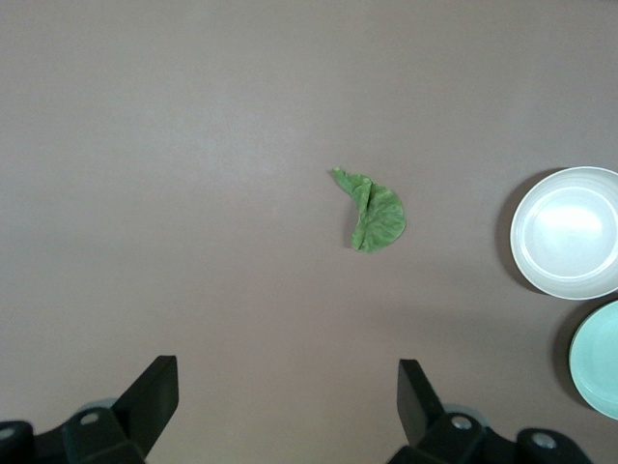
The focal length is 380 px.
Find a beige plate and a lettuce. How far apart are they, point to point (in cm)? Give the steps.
Beige plate: pixel (569, 233), depth: about 56.6 cm
Lettuce: pixel (376, 214), depth: about 58.9 cm
Gap across the image: about 29.3 cm
Depth gap = 58.9 - 56.6 = 2.3 cm
Total distance = sqrt(gap across the image^2 + depth gap^2) = sqrt(29.3^2 + 2.3^2) = 29.4 cm
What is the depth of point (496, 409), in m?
0.61
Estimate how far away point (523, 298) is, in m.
0.59
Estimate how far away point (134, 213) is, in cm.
63.1
